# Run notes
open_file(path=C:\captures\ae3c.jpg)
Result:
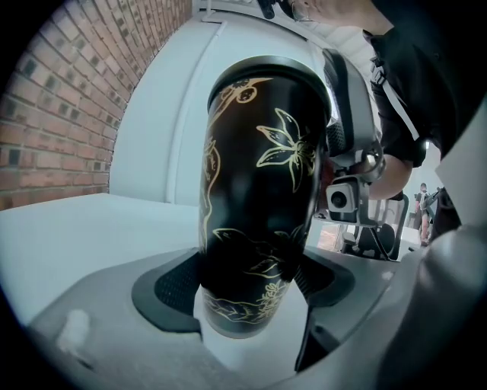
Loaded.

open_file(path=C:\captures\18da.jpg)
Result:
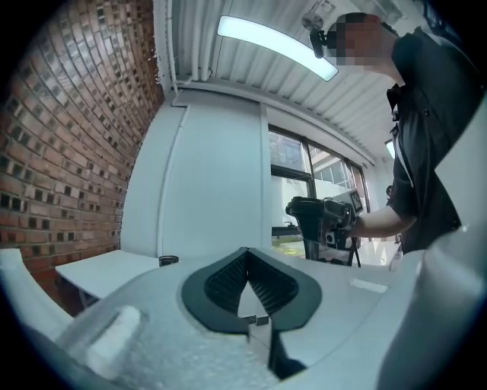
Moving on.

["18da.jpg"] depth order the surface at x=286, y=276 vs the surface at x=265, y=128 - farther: The surface at x=265, y=128.
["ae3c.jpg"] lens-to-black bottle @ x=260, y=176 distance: 6.0 cm.
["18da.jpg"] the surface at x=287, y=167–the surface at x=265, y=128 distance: 70.5 cm.
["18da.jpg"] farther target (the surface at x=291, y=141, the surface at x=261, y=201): The surface at x=291, y=141.
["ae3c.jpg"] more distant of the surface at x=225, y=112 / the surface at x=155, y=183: The surface at x=155, y=183.
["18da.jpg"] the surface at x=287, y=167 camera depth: 173.7 cm.
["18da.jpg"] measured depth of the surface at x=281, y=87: 134.1 cm.
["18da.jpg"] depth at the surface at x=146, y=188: 82.6 cm.
